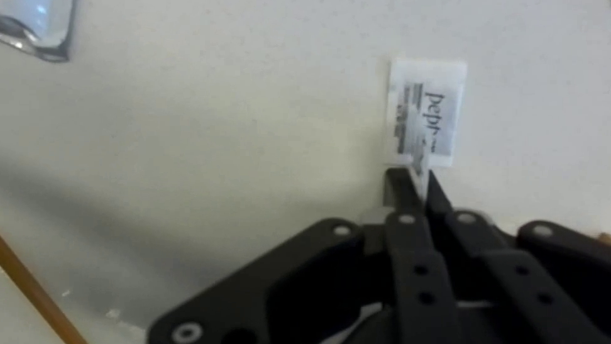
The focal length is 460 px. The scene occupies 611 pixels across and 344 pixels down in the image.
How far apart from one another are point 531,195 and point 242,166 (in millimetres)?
108

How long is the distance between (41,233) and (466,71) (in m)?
0.169

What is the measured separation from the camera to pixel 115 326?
198mm

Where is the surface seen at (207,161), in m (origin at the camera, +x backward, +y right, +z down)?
(-0.169, -0.035, -0.004)

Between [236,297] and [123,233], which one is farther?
[123,233]

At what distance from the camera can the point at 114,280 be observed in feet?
0.623

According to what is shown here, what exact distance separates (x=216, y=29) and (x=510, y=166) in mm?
114

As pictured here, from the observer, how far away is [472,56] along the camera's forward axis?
15.1 centimetres

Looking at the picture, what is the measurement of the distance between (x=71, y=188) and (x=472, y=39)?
0.152m

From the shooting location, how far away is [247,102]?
0.160 meters

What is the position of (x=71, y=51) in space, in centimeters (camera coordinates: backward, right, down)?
(-15.6, -7.8, -4.0)

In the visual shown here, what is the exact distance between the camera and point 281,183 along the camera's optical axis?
17.1 cm

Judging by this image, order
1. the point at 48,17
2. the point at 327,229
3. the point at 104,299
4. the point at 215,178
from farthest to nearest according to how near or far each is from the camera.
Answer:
1. the point at 104,299
2. the point at 215,178
3. the point at 48,17
4. the point at 327,229

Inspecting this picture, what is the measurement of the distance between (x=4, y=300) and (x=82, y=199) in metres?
0.060

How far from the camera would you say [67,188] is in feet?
0.574

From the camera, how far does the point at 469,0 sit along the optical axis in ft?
0.473

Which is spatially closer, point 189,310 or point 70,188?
point 189,310

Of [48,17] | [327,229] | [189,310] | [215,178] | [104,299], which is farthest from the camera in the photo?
[104,299]

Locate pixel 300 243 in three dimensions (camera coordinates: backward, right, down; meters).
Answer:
(-0.115, -0.001, 0.018)

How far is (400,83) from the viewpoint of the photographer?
0.508 feet

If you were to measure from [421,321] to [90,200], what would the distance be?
139 millimetres

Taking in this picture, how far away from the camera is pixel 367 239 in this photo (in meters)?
0.128

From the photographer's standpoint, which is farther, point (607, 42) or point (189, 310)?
point (607, 42)
